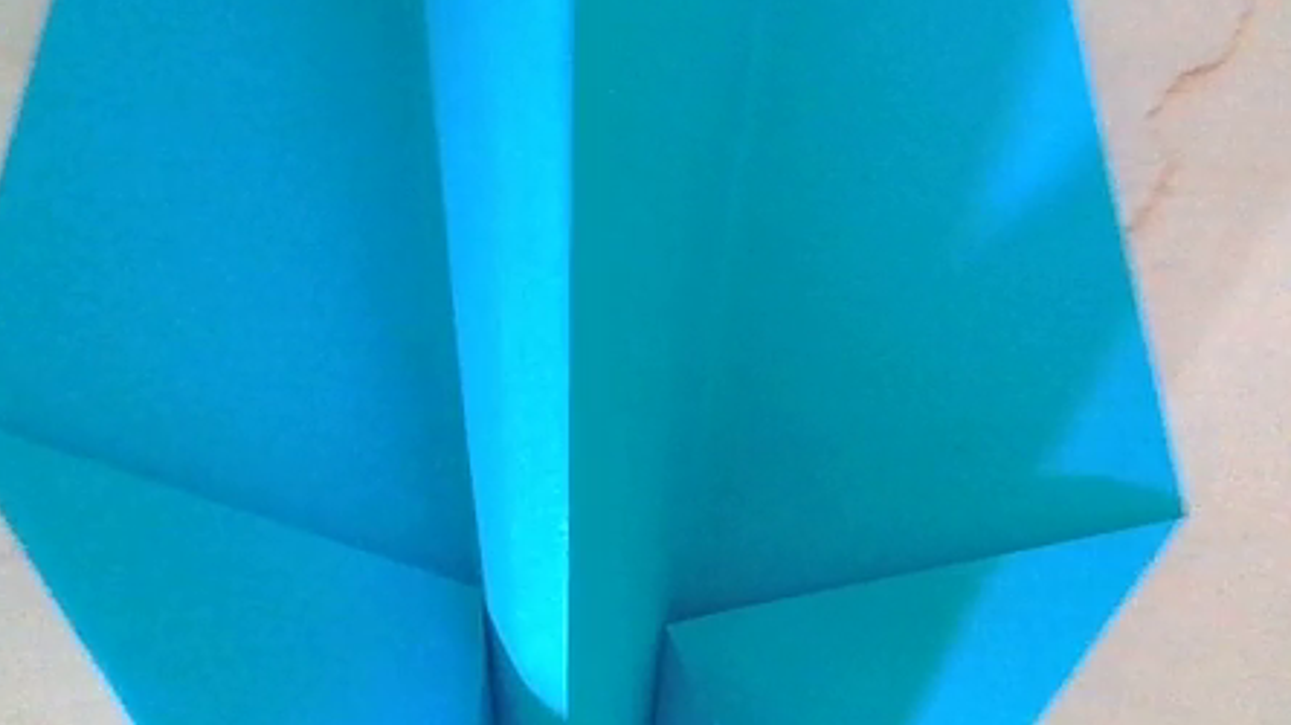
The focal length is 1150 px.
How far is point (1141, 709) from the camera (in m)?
0.145
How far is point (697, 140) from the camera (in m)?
0.123
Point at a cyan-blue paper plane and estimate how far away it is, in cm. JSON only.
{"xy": [549, 390], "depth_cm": 11.2}
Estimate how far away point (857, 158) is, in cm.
13.1
